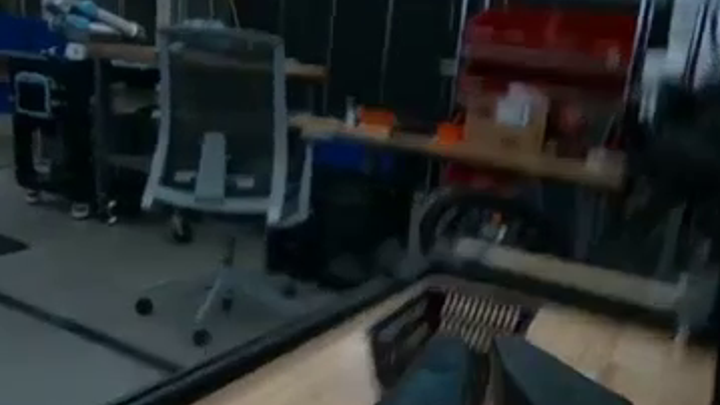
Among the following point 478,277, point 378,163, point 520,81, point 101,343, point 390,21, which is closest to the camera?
point 478,277

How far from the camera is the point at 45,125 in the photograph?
2.831 metres

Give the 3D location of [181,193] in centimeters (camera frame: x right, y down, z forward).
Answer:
(-48.1, -2.1, 184.9)

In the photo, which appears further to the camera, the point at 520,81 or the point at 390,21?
the point at 390,21

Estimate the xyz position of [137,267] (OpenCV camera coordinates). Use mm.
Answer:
(-933, 282, 2857)

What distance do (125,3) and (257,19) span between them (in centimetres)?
108.9

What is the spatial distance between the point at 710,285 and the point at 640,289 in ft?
0.382

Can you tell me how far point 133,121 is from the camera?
2.776 meters

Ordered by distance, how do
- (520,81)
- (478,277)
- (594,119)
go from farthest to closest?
(520,81)
(594,119)
(478,277)

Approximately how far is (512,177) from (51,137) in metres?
1.907

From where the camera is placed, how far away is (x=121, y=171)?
2.795 m

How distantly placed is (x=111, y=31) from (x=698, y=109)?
270.9 cm

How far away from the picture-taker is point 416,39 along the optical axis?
3191 mm

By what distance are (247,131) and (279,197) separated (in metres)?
0.217

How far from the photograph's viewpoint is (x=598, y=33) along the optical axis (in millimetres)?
2906

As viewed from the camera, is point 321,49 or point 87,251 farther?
point 321,49

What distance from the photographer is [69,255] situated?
2.946 m

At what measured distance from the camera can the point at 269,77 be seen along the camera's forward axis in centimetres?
195.7

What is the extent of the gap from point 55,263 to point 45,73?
2.523 ft

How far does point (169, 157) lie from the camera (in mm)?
1886

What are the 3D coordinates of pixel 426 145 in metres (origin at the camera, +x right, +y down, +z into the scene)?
(0.231, -0.193, 2.235)

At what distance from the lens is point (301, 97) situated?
286.0cm

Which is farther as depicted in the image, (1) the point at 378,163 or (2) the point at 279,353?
(1) the point at 378,163
